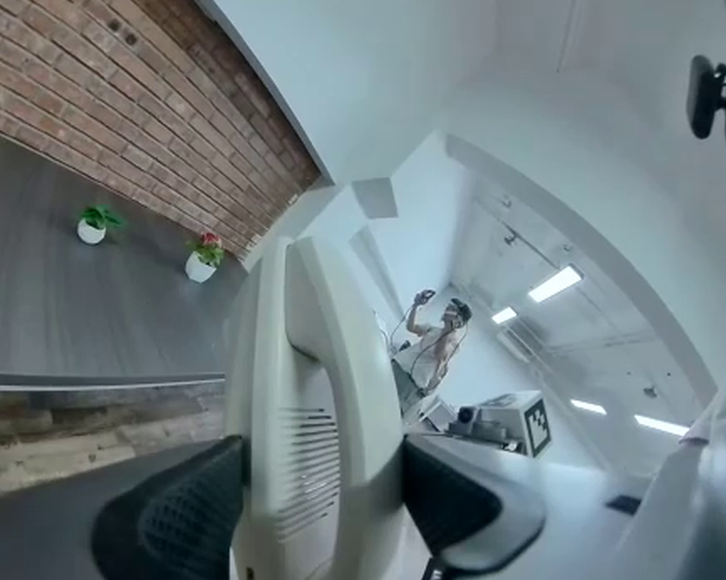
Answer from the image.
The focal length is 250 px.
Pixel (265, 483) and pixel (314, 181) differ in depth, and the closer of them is pixel (265, 483).
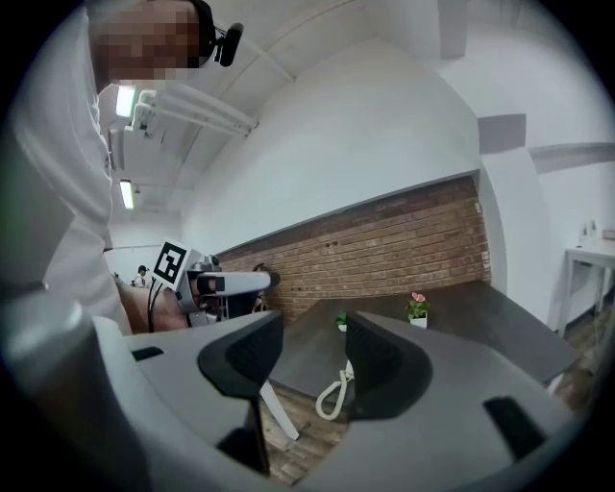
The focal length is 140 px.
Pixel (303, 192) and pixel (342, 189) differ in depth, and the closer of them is pixel (342, 189).
